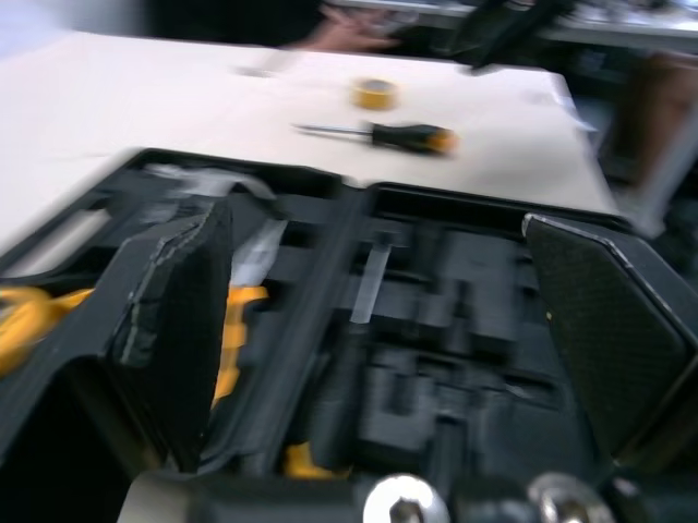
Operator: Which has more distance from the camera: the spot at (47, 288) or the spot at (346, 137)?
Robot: the spot at (346, 137)
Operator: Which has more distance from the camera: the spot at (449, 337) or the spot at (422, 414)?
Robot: the spot at (449, 337)
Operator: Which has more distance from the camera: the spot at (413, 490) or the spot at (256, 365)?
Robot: the spot at (256, 365)
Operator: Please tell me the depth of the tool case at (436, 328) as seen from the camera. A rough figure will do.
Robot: 0.22m
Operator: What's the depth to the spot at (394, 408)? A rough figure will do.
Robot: 0.19m
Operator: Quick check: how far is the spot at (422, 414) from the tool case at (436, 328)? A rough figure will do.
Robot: 0.05m
